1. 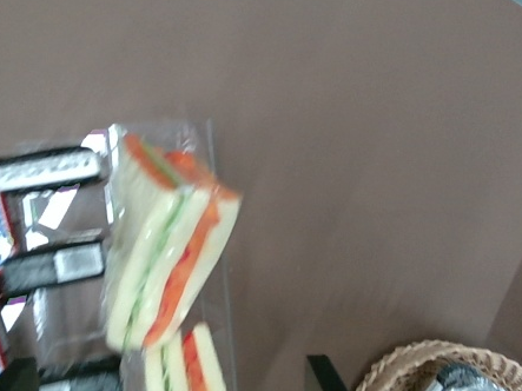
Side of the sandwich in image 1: left.
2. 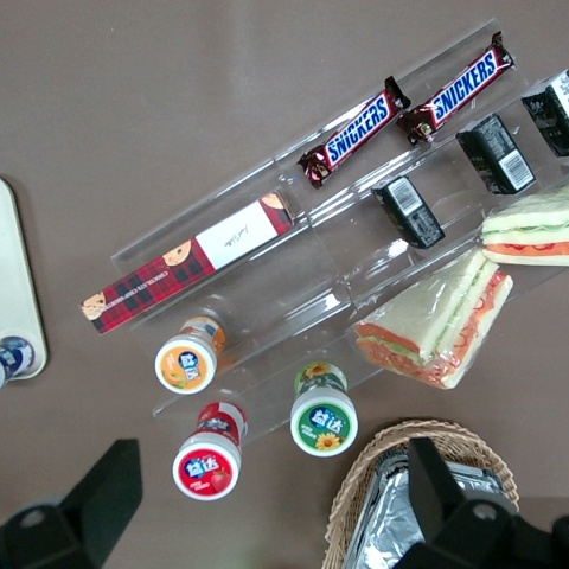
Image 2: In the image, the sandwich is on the right.
